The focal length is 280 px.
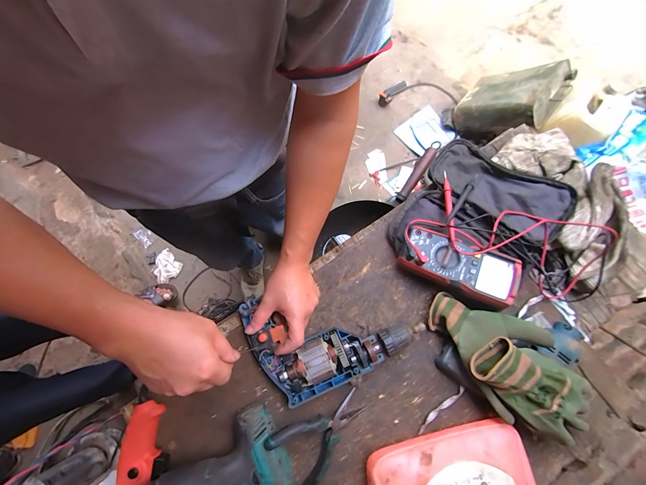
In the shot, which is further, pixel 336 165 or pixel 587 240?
pixel 587 240

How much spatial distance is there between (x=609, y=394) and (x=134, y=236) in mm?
1655

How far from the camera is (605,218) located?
44.5 cm

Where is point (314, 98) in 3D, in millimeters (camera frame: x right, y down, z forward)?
(-11, -176, 337)

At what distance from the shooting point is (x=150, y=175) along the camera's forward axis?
0.347 meters

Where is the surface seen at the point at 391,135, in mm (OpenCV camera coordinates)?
(377, -586, 1507)

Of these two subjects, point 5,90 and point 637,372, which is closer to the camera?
point 5,90

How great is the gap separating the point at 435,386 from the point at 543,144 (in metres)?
0.489

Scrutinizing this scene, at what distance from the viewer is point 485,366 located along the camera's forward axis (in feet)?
1.327

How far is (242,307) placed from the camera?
46.0cm

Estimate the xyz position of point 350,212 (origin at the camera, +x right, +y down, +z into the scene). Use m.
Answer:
(0.078, -0.085, 0.778)

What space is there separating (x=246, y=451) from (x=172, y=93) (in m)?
0.446

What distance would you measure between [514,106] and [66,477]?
209.7cm

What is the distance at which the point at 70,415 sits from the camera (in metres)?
1.107

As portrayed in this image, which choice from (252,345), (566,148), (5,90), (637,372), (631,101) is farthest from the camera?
(631,101)

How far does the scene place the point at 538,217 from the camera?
0.462 m

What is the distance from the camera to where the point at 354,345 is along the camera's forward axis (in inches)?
16.83

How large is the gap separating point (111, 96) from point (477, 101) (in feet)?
5.084

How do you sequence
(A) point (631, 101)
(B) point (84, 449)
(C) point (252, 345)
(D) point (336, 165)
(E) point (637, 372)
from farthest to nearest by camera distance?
(A) point (631, 101) > (B) point (84, 449) > (E) point (637, 372) > (C) point (252, 345) > (D) point (336, 165)

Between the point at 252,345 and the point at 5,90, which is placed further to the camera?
the point at 252,345

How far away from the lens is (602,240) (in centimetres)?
46.4

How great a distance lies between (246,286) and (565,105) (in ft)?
5.126

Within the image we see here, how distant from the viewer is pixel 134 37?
197mm
